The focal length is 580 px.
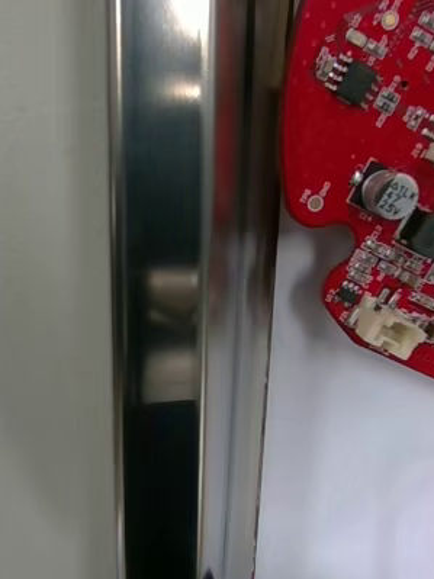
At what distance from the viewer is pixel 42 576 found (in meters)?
0.113

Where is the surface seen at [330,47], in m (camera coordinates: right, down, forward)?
(0.016, -0.035, 0.086)

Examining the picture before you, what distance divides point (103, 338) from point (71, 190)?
26 millimetres

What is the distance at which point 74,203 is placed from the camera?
95 mm

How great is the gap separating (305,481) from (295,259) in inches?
1.67

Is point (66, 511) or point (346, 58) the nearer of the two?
point (346, 58)

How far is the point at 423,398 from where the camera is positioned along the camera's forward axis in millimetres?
104

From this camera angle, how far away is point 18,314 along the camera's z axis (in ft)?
0.325

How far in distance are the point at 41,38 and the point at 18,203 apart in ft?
0.085

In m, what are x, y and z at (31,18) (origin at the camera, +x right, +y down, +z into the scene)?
(-0.029, -0.042, 0.088)

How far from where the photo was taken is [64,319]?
100mm

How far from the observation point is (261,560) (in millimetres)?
112

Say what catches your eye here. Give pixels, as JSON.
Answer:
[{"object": "circuit board", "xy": [418, 122]}]

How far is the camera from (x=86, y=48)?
0.293ft

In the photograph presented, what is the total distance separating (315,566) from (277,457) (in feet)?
0.086

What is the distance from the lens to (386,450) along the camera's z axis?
0.107m
